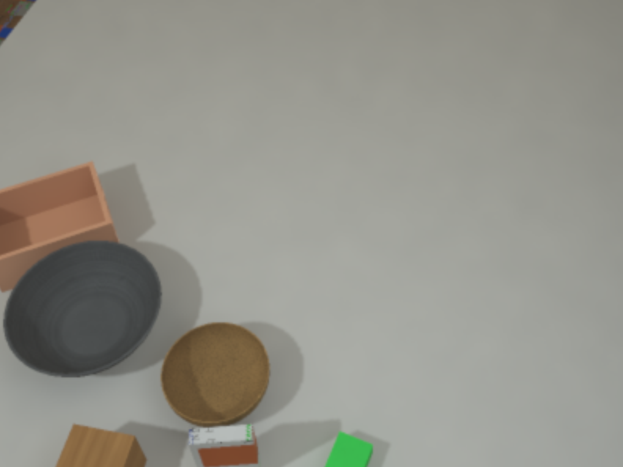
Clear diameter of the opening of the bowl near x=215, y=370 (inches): 4
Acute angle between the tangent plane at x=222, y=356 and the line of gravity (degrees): 57
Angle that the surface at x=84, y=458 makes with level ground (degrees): 0
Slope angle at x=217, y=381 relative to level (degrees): 0
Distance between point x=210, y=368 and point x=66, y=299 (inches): 7
